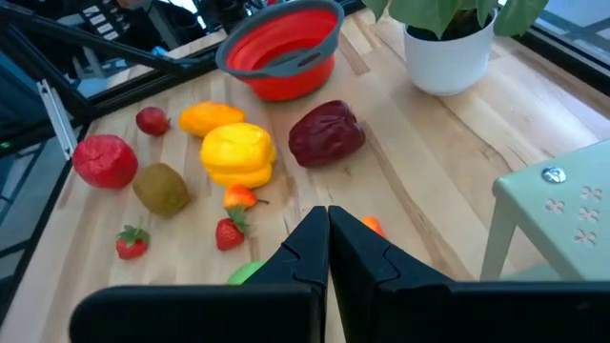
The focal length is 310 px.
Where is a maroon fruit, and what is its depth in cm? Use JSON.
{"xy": [151, 119], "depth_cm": 50.3}
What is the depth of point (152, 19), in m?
1.451
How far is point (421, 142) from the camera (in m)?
0.351
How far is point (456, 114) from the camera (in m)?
0.362
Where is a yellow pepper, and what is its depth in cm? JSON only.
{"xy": [238, 149], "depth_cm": 34.7}
